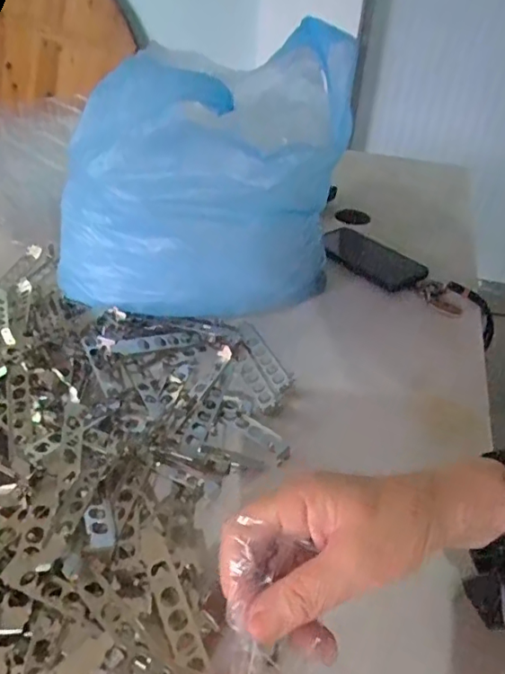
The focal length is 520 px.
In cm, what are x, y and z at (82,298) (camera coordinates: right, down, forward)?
(-18.7, -4.2, 56.9)

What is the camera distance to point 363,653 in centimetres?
33.6

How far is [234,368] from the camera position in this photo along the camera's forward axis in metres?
0.552

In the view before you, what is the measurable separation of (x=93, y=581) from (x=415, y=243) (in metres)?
0.830

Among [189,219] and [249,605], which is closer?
[249,605]

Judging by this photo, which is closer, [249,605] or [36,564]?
[249,605]

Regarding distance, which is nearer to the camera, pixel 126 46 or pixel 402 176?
pixel 402 176

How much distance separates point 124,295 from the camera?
545 mm

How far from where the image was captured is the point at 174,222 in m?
0.487

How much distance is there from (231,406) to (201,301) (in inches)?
4.85

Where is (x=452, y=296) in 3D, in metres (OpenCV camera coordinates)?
(0.268, -0.055, 0.693)

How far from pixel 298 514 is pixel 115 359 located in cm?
30.6

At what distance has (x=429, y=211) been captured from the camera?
943mm

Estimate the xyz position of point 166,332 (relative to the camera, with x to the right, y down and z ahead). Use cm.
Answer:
(-9.4, -0.5, 56.7)

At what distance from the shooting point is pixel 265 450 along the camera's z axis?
0.457 metres

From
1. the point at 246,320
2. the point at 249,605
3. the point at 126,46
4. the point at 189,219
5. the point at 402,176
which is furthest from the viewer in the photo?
the point at 126,46

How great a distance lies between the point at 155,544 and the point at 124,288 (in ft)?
0.882

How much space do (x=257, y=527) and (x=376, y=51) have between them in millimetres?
1411

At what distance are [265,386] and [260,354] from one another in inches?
2.09

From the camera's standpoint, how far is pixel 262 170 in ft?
1.503

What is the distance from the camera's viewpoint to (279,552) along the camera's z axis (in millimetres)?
292

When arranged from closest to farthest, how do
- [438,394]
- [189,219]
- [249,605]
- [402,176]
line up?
[249,605]
[189,219]
[438,394]
[402,176]

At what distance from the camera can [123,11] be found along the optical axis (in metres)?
1.907
